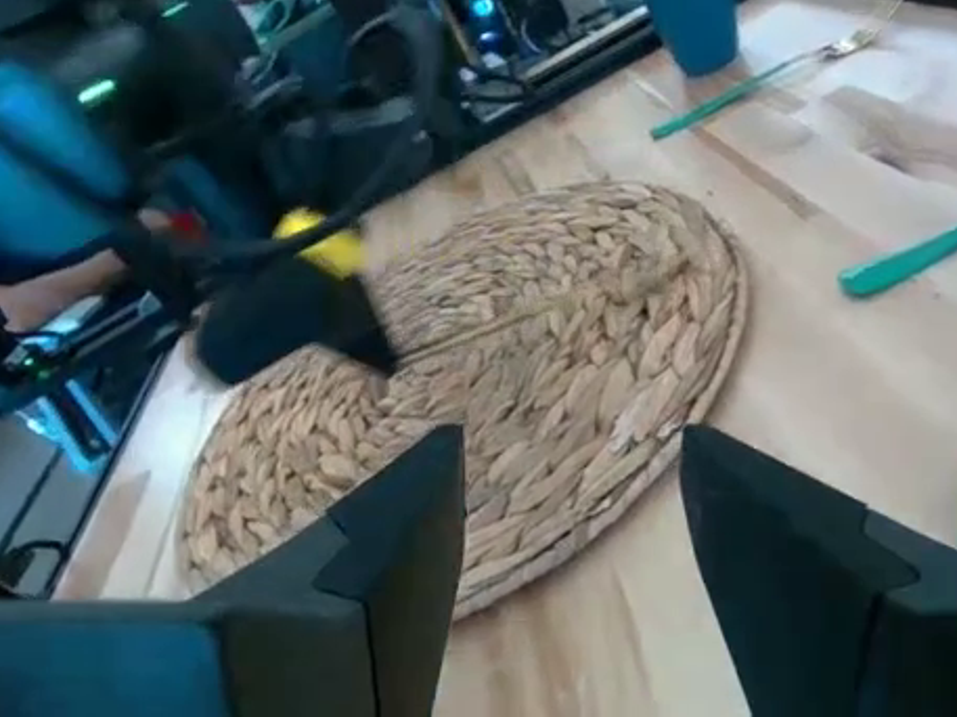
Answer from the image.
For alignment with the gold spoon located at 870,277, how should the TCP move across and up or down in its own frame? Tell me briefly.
Move 6.1 inches to the right and 1.1 inches down.
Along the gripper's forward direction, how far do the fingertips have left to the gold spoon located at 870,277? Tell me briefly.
It's 8.2 inches.
